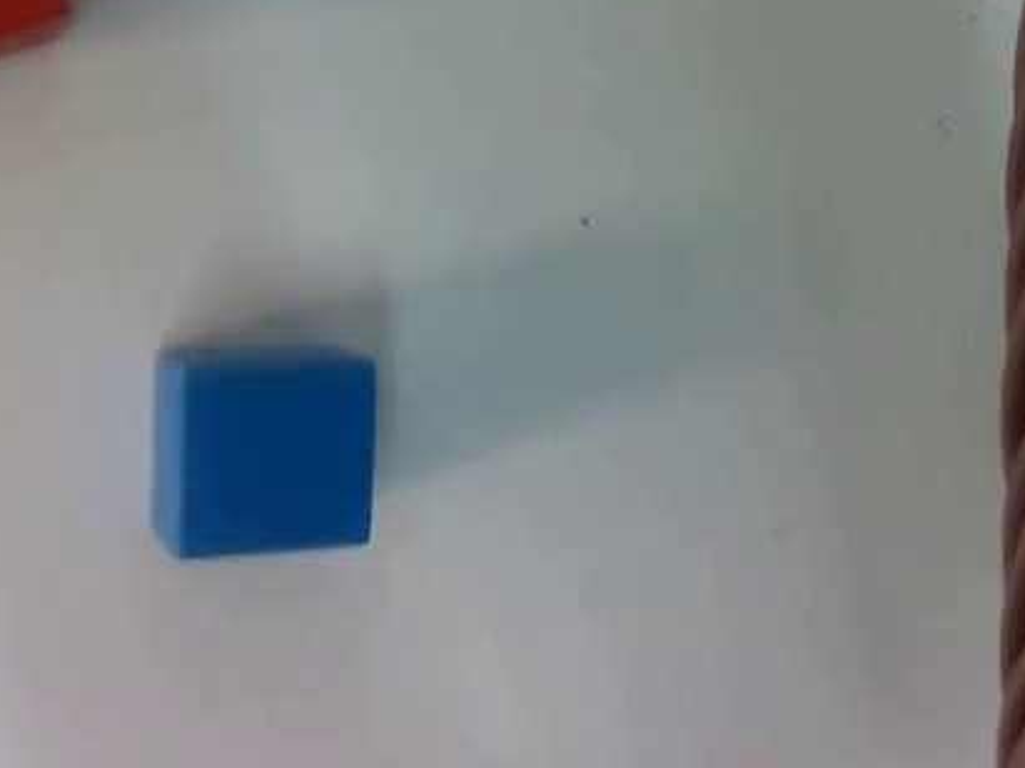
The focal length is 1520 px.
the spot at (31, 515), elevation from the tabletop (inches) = 0.0
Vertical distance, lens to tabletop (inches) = 10.4
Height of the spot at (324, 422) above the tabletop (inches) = 1.1
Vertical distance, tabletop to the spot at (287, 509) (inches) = 1.1
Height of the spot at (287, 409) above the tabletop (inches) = 1.1
